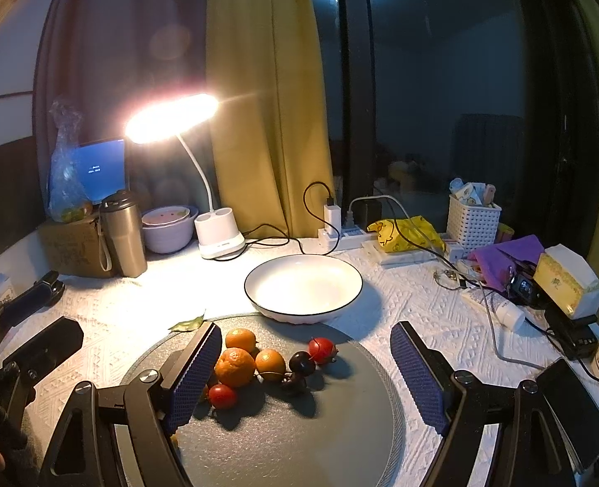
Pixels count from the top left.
Give me the direct distance from the dark fruits at (301,363) to the spot at pixel (344,281). Give it in mm. Leave out the unit. Answer: 188
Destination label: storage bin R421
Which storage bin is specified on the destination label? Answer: The destination label specifies storage bin R421.
Given the tomatoes at (322,351) and the spot at pixel (124,250), return the one closer to the camera. Answer: tomatoes at (322,351)
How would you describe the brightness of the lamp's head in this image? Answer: The lamp's head is so bright that it appears overexposed and washed out.
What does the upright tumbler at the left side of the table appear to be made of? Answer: The tumbler appears to be made mainly of metal.
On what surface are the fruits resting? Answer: A round grey mat
